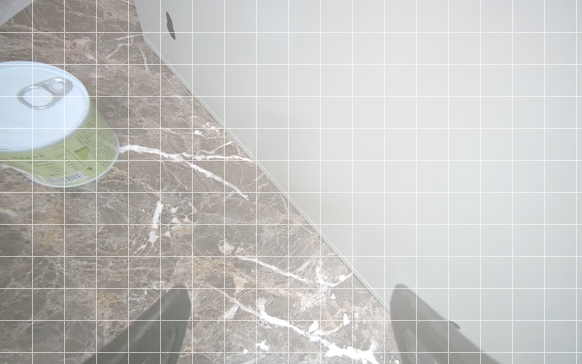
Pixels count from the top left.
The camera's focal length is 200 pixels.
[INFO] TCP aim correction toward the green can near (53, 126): 173 millimeters left / 55 millimeters up
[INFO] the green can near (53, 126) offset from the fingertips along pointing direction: 94 millimeters
